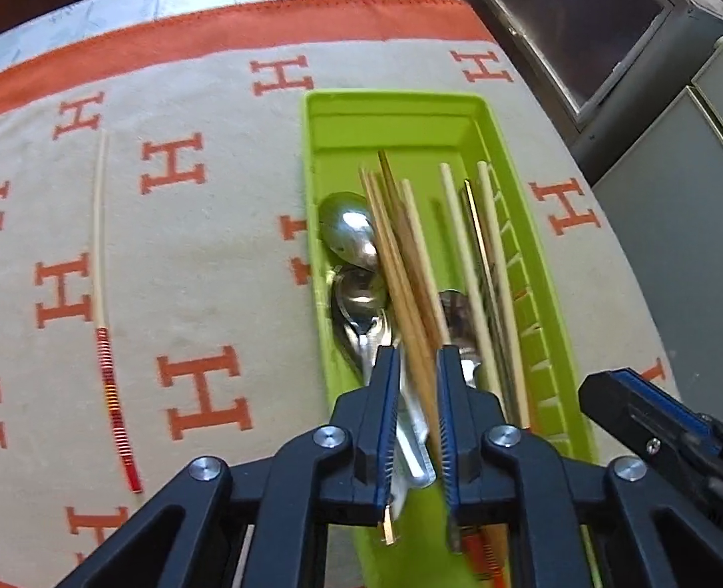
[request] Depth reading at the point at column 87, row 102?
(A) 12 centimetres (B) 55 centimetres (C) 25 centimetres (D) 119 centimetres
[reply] (C)
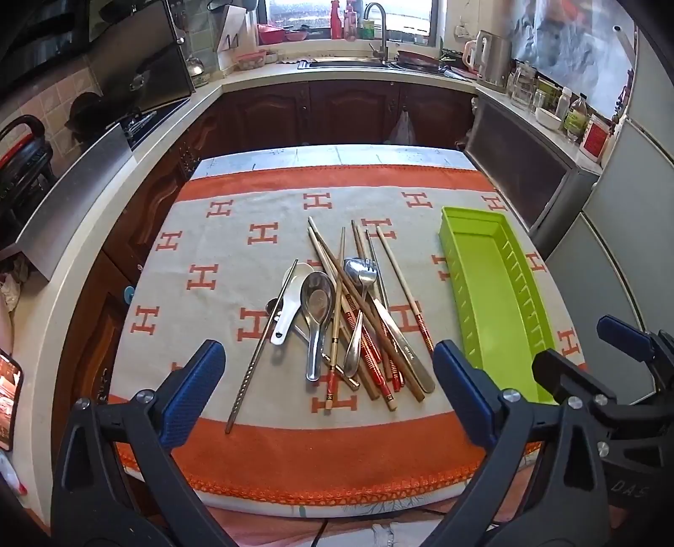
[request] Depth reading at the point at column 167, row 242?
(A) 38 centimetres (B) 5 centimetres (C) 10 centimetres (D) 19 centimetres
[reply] (A)
